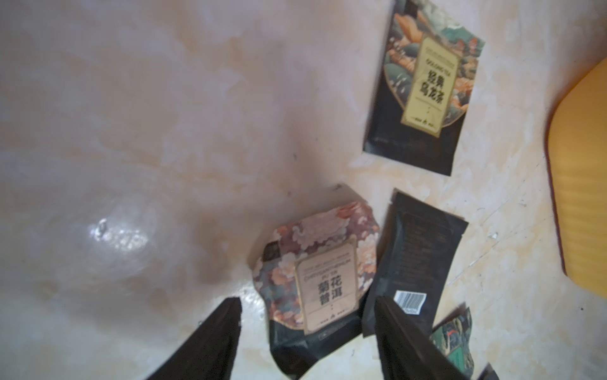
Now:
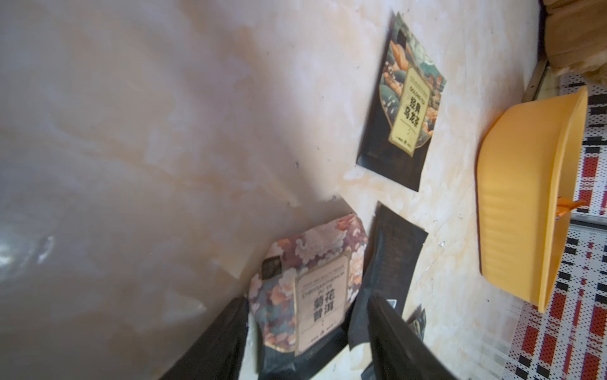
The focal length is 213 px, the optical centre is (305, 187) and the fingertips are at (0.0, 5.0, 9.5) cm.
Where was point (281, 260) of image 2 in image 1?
[279, 245]
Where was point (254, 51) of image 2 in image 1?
[242, 58]
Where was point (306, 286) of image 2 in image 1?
[307, 271]
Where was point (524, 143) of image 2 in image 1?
out of view
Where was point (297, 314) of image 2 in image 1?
[301, 295]
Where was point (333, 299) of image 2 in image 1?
[341, 285]
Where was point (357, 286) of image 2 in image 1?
[370, 274]
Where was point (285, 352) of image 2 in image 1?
[293, 329]
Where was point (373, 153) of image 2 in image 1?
[382, 138]
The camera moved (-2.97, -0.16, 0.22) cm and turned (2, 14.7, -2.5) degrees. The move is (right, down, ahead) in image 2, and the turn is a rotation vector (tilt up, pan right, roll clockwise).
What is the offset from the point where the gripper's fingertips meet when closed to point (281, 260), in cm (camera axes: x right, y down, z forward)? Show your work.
In image 1: (279, 245)
Lens distortion: small
With the camera's turn undone = (279, 245) rotated by (-2, -14.7, 2.5) degrees = (217, 255)
Shift in x = 217 − 281 = -64 px
Pixels from centre = 217 − 305 = -88 px
Depth = (focal length × move right − pixels from centre × move ahead) ÷ shift = (213 × (-2.97) − (-88) × 0.22) ÷ (-64) = (-632.61 − (-19.36)) ÷ (-64) = -613.25 ÷ (-64) = 9.6 cm
Right of the camera ≈ -1.1 cm
Down from the camera ≈ 3.1 cm
From the fingertips = (right, down, depth) − fingertips = (-1.1, 3.1, 9.6) − (0.0, 5.0, 9.5) = (-1.1, -1.9, 0.1) cm
Would closing now pinch that exact spot? maybe
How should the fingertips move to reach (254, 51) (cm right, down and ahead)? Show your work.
In image 1: (242, 58)
Lens distortion: small
With the camera's turn undone = (242, 58) rotated by (-2, -14.7, 2.5) degrees = (185, 50)
Shift in x = 185 − 254 = -69 px
Pixels from centre = 185 − 305 = -120 px
Depth = (focal length × move right − pixels from centre × move ahead) ÷ shift = (213 × (-2.97) − (-120) × 0.22) ÷ (-69) = (-632.61 − (-26.4)) ÷ (-69) = -606.21 ÷ (-69) = 8.8 cm
Right of the camera ≈ -2.1 cm
Down from the camera ≈ -5.3 cm
From the fingertips = (right, down, depth) − fingertips = (-2.1, -5.3, 8.8) − (0.0, 5.0, 9.5) = (-2.1, -10.3, -0.7) cm
Would closing now pinch that exact spot? no
